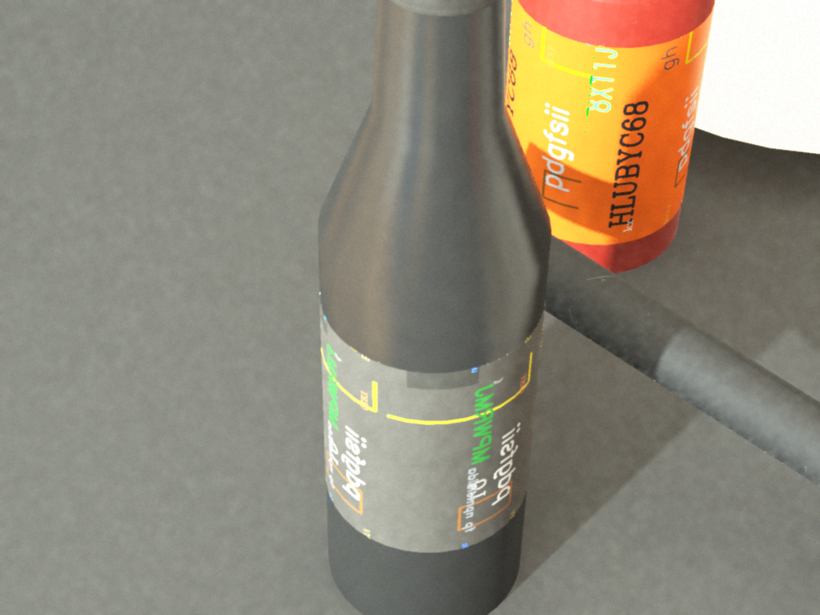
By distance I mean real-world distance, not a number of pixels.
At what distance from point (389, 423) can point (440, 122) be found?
0.304 ft

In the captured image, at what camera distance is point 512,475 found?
487mm

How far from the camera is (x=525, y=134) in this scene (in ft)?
1.98

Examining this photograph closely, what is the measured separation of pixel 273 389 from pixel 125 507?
0.07 meters

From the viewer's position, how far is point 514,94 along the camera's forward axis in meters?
0.60

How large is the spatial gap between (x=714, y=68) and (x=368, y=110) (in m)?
0.33

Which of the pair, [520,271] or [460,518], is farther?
[460,518]

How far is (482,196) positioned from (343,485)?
114 mm

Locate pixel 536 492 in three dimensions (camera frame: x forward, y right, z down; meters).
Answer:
(0.561, 0.041, 0.060)

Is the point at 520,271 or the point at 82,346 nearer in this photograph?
the point at 520,271

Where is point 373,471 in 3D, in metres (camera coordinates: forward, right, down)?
(0.475, -0.010, 0.045)

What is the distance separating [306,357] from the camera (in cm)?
60.2

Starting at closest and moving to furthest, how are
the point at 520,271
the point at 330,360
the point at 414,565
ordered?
the point at 520,271, the point at 330,360, the point at 414,565

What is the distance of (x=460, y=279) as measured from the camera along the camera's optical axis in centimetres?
42.2

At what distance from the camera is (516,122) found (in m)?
0.61

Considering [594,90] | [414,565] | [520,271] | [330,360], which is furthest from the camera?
[594,90]

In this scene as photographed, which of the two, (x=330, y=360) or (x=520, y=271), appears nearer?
(x=520, y=271)

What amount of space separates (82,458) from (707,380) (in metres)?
0.20

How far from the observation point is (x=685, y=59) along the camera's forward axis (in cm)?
57.5

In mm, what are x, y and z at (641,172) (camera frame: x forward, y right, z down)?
(601, 80, -47)

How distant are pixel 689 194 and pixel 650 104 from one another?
0.09 m

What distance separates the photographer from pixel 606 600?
1.744 feet

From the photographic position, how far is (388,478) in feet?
1.55
